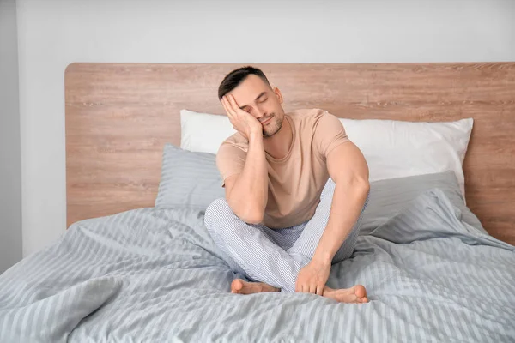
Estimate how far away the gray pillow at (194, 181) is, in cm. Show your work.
Edge pixels: (157, 193), (224, 192)
Real size ≈ 28.9 cm
Apparent size = √((224 − 157)² + (193 − 192)²) = 67 px
Focal length ≈ 580 px
Depth = focal length × real size / apparent size = 580 × 28.9 / 67 = 250.2 cm
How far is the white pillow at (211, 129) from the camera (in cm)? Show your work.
Edge pixels: (180, 131), (235, 131)
Real size ≈ 25.8 cm
Apparent size = 235 − 180 = 55 px
Depth = focal length × real size / apparent size = 580 × 25.8 / 55 = 272.1 cm
